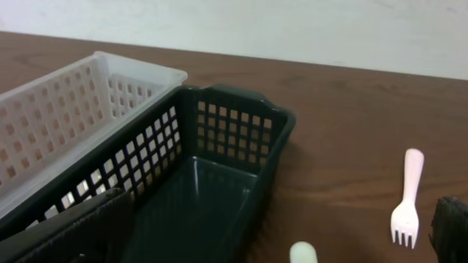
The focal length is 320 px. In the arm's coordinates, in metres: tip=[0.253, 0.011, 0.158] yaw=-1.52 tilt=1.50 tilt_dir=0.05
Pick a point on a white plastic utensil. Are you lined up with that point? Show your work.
White plastic utensil: pixel (405, 220)
Going straight down, the gripper lands: below the image
Error right in the image ≈ 0.126 m
Error up in the image ≈ 0.149 m
Image right, in the arm's axes = (cos(yaw), sin(yaw)) = (cos(-1.52), sin(-1.52)) = (0.051, -0.999)
Image up, in the arm's axes = (-sin(yaw), cos(yaw)) = (0.999, 0.051)
Move = error right × image right + error up × image up = 0.126 × (0.051, -0.999) + 0.149 × (0.999, 0.051) = (0.155, -0.118) m
Goal = tip + move = (0.253, 0.011) + (0.155, -0.118) = (0.408, -0.107) m
Distance to move = √(0.155² + (-0.118)²) = 0.195 m
Lined up (within 0.02 m)? 0.195 ≥ 0.02, so no
